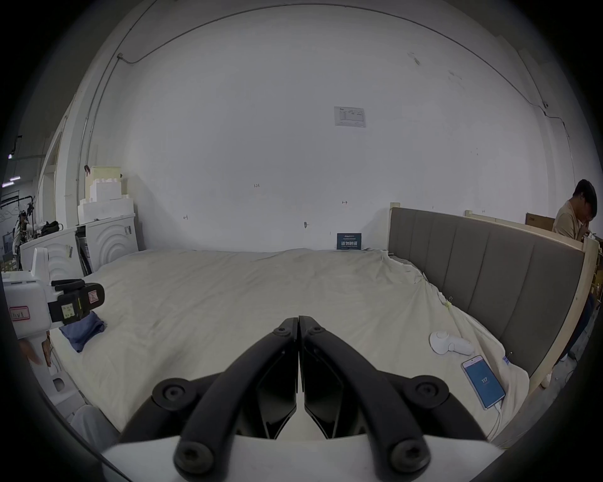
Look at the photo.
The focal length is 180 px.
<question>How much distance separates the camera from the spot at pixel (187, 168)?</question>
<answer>45.2 inches</answer>
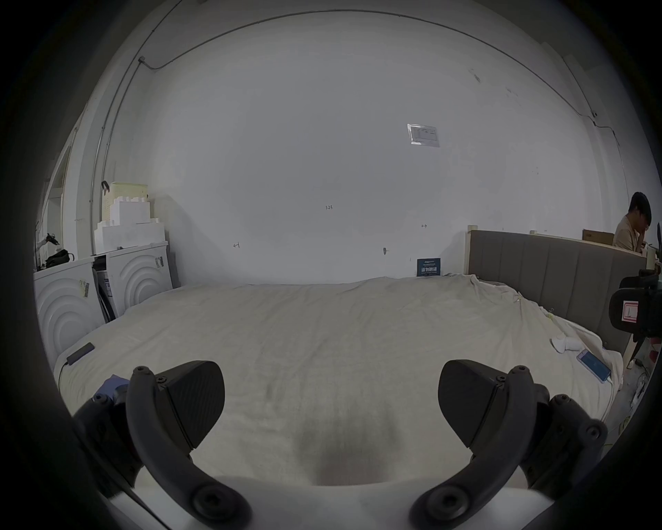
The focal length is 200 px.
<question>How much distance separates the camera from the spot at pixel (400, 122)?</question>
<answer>39.9 inches</answer>
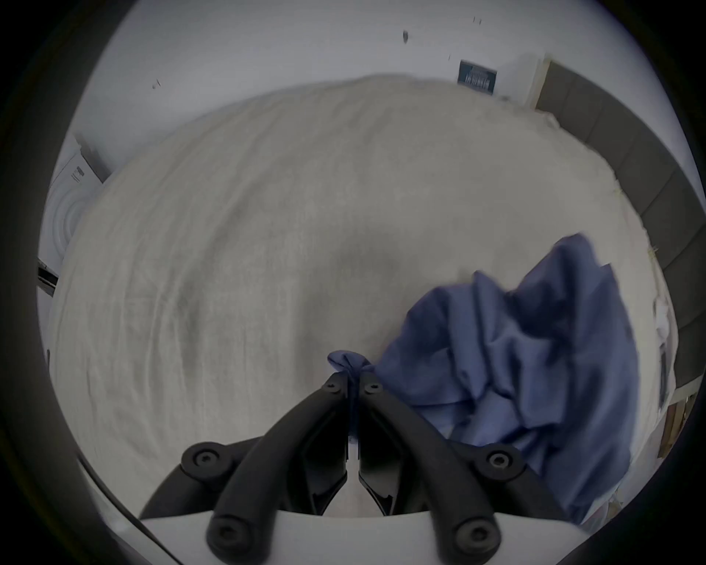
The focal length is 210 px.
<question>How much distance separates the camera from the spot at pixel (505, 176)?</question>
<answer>7.5 inches</answer>
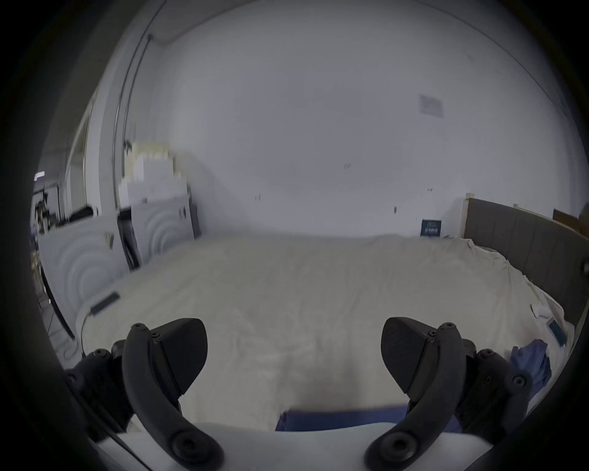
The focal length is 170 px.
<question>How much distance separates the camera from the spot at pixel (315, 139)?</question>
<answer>40.3 inches</answer>
